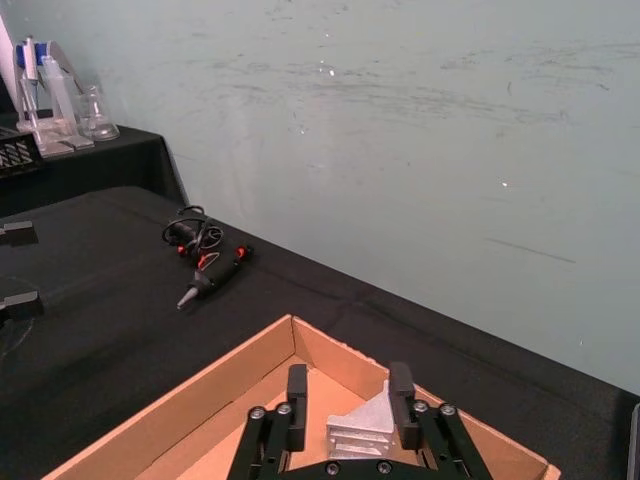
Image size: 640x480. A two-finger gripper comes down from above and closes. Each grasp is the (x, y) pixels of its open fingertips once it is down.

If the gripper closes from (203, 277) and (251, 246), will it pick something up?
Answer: No

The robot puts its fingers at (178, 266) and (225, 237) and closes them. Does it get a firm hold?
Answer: Yes

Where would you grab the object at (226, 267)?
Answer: [[185, 268], [234, 235]]

